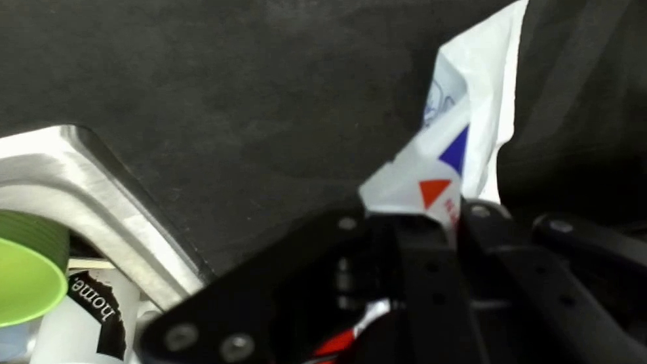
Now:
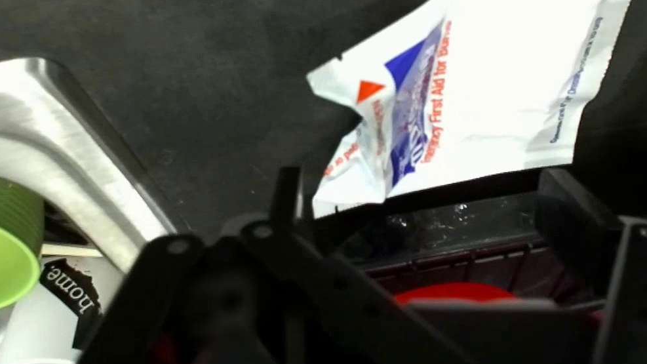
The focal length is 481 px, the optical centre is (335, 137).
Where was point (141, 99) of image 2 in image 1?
[152, 150]
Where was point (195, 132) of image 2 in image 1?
[197, 174]
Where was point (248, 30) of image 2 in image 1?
[237, 95]
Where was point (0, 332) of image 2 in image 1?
[31, 339]
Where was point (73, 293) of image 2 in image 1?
[95, 302]
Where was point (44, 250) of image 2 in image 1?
[69, 265]
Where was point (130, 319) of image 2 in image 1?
on the gripper
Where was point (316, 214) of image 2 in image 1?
hidden
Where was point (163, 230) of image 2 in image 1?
[174, 253]
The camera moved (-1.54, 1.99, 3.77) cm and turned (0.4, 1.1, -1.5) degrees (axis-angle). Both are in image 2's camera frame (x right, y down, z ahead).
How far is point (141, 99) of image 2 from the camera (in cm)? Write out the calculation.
Match in image 1: (152, 150)
Lens distortion: small
Corrected for the turn = (152, 150) rotated by (-0.4, -1.1, 1.5) degrees = (141, 149)
Parallax in y = 149 - 99 = 50 px
Pixels from centre = 149 - 137 = 12 px
Depth = (focal length * move down - pixels from centre * move ahead) / parallax = (481 * 1.99 - 12 * 3.77) / 50 = (957.19 - 45.24) / 50 = 911.95 / 50 = 18.2 cm
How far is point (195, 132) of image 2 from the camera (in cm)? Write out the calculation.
Match in image 1: (197, 174)
Lens distortion: small
Corrected for the turn = (197, 174) rotated by (-0.4, -1.1, 1.5) degrees = (186, 174)
Parallax in y = 174 - 132 = 42 px
Pixels from centre = 174 - 137 = 37 px
Depth = (focal length * move down - pixels from centre * move ahead) / parallax = (481 * 1.99 - 37 * 3.77) / 42 = (957.19 - 139.49) / 42 = 817.7 / 42 = 19.5 cm
